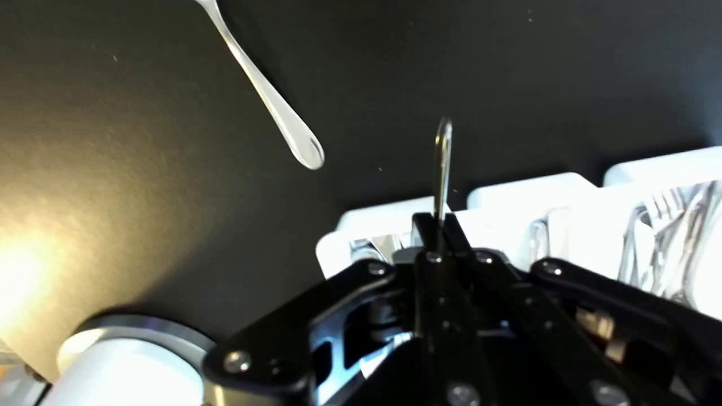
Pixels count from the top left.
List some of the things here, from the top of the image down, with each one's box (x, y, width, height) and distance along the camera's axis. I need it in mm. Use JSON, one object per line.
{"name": "silver fork", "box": [643, 188, 42, 104], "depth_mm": 288}
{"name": "white cylindrical container", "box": [42, 338, 162, 68], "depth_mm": 351}

